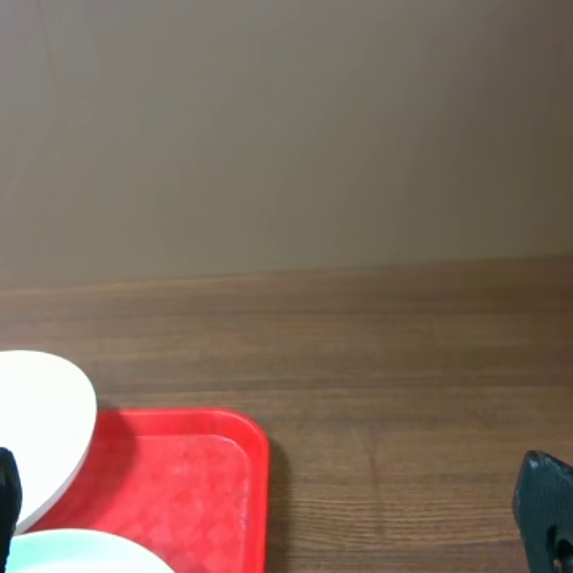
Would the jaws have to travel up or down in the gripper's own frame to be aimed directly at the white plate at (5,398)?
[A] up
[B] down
B
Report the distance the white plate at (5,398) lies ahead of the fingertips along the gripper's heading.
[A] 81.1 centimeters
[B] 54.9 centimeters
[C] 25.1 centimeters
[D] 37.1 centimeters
C
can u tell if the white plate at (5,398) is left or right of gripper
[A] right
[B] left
B
